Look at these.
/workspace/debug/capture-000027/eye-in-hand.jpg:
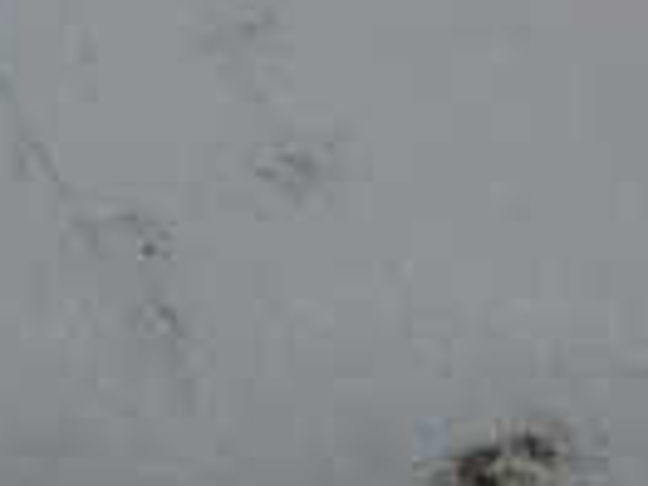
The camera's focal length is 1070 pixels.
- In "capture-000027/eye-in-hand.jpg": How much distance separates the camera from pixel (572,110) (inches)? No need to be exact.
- 9 inches
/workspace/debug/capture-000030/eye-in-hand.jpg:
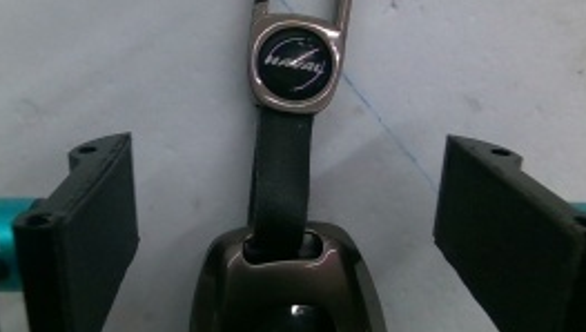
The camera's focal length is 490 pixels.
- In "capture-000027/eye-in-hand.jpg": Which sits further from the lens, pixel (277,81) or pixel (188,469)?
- Pixel (277,81)
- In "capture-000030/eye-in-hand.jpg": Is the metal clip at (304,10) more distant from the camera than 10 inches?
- No
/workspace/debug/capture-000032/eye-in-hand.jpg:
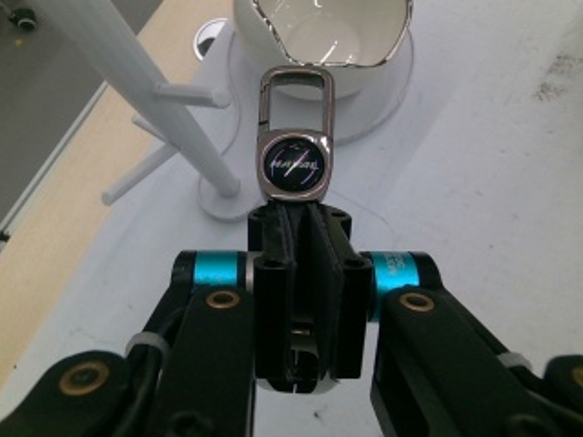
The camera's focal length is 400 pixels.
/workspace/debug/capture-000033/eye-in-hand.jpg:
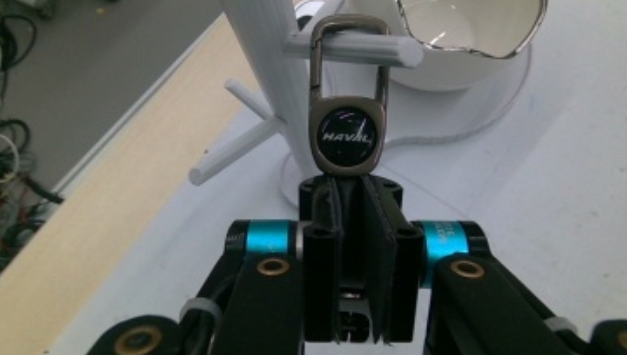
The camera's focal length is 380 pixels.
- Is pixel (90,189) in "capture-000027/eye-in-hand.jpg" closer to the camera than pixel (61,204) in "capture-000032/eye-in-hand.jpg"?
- Yes
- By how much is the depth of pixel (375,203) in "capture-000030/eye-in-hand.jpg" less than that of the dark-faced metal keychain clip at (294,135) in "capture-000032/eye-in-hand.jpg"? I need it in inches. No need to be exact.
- 1 inch
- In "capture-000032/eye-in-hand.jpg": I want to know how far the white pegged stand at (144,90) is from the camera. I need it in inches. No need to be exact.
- 6 inches
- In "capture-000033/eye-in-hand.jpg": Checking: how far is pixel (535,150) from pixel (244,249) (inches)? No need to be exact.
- 11 inches
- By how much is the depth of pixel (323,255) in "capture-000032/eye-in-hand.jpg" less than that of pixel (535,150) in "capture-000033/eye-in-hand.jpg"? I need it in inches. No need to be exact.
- 8 inches
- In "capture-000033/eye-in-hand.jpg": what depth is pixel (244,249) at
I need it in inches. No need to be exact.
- 3 inches
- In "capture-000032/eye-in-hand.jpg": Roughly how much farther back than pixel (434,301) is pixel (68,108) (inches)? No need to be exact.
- 39 inches
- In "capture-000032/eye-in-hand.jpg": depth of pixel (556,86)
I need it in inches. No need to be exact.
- 14 inches
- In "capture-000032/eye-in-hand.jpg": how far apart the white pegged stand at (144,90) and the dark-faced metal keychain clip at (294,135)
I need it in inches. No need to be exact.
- 3 inches
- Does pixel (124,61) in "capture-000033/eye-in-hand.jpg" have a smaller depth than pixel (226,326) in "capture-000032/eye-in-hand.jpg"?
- No
